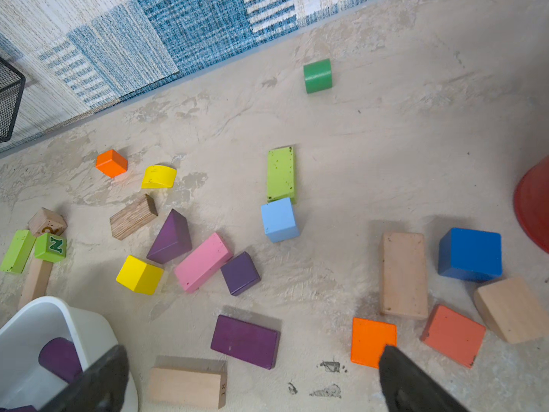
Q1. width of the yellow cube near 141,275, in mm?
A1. about 42 millimeters

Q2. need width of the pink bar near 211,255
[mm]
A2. about 33 millimeters

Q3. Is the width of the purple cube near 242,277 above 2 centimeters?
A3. yes

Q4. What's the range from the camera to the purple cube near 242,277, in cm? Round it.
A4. about 26 centimeters

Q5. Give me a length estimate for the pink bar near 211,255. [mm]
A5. about 62 millimeters

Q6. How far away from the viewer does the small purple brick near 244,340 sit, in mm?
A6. about 233 millimeters

